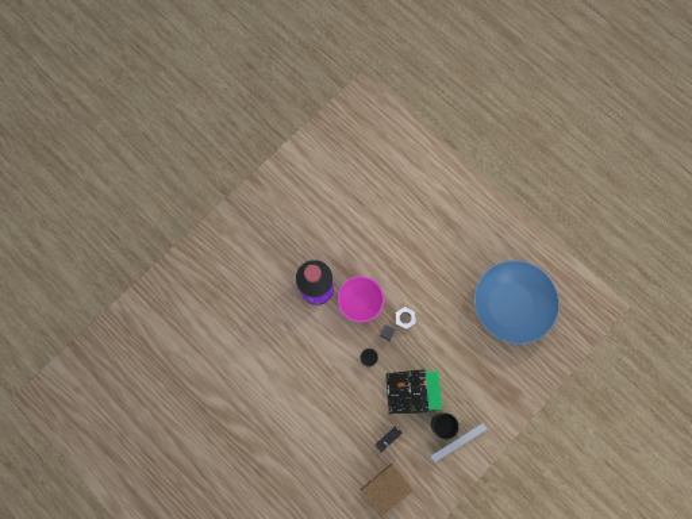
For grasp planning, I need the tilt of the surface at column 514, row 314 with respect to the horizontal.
0°
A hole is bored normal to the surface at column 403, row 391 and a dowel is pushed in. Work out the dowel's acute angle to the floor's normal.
55°
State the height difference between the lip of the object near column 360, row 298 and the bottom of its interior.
3.6 cm
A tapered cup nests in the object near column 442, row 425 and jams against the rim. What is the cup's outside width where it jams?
4.5 cm
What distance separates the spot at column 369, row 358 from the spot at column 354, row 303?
11.5 cm
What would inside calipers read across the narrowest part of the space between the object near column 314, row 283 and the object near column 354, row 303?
1.3 cm
